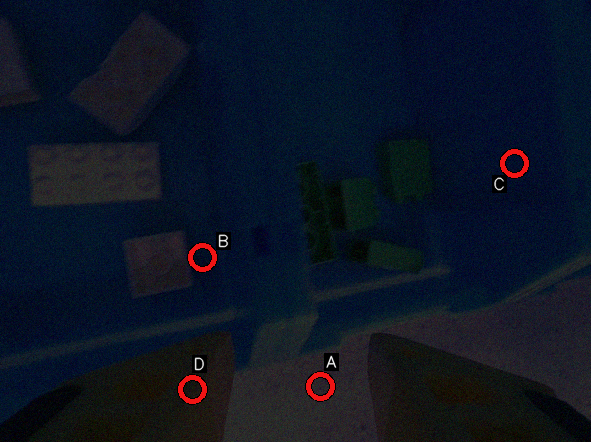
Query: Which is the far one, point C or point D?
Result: point C
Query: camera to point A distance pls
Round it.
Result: approximately 25 centimetres
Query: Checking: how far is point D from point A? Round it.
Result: approximately 21 centimetres
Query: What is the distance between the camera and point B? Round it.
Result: approximately 22 centimetres
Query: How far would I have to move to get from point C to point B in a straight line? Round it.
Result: approximately 19 centimetres
